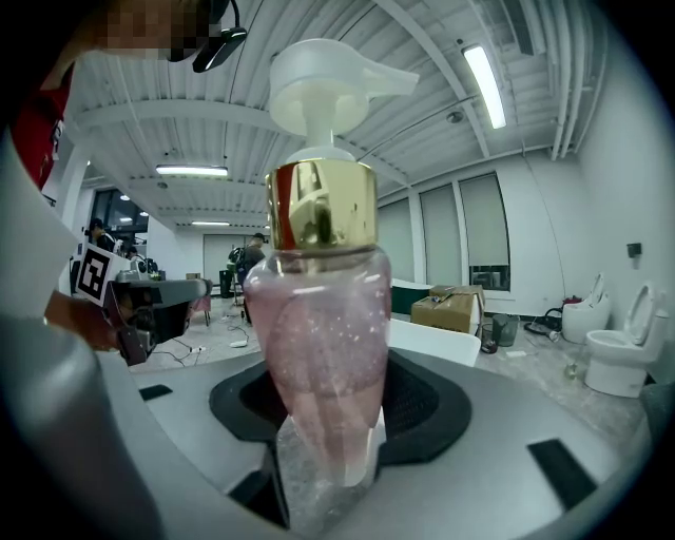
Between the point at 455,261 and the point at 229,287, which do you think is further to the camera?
the point at 229,287

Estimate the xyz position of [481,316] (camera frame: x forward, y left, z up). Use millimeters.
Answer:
(1326, -1522, -522)

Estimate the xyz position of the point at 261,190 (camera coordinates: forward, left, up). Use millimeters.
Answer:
(3532, 1947, 1949)

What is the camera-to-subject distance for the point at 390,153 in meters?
2.537

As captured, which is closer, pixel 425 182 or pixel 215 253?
pixel 425 182

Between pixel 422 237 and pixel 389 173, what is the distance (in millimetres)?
1618

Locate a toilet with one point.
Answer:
(617,357)

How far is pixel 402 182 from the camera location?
10.682 feet

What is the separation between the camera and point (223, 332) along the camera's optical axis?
223.3 centimetres

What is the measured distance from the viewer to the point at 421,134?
6.375ft

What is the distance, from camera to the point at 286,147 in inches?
89.76

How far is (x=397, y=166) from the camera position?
9.662 feet

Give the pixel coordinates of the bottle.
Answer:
(322, 338)

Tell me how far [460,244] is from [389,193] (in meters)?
2.130

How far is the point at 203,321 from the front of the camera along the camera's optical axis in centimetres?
269.8

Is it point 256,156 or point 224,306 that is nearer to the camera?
point 256,156

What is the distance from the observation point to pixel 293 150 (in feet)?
7.827

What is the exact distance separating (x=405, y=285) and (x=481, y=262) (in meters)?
1.592

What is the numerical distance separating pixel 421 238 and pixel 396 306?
1658mm
